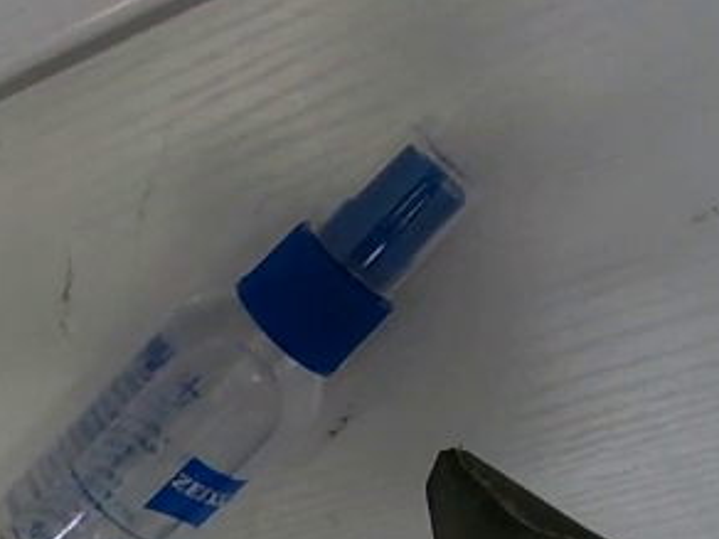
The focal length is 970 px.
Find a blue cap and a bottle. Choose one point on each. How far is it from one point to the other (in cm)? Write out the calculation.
Blue cap: at (313, 291), depth ≈ 15.9 cm
Bottle: at (220, 387), depth ≈ 16.3 cm
Difference across the image ≈ 2.2 cm
Depth difference = 16.3 − 15.9 = 0.4 cm
Total distance = √(difference across the image² + depth difference²) = √(2.2² + 0.4²) = 2.2 cm
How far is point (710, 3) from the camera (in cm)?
15.7
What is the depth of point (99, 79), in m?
0.178
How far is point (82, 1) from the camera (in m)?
0.166
